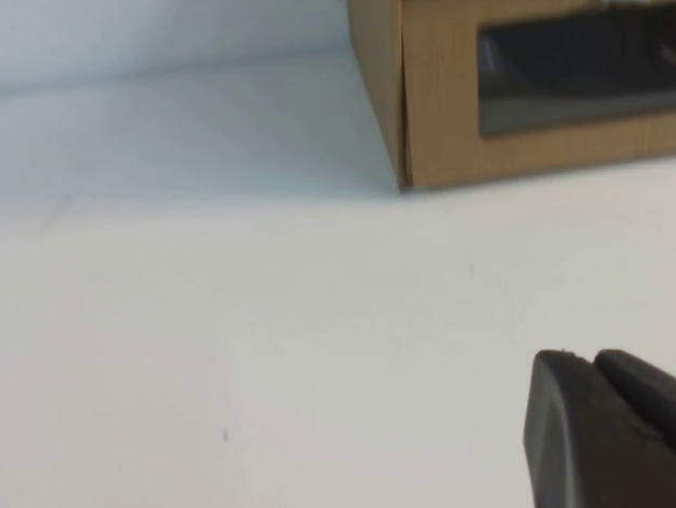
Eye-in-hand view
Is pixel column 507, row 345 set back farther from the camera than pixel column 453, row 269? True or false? False
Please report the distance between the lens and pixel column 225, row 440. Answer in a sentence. It's about 28.0cm away.
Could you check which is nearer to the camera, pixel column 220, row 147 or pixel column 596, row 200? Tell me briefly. Pixel column 596, row 200, by the look of it.
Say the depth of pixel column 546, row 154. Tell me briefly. Estimated at 44.3cm.
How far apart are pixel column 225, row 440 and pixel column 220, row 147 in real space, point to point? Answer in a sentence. It's about 30.0cm.
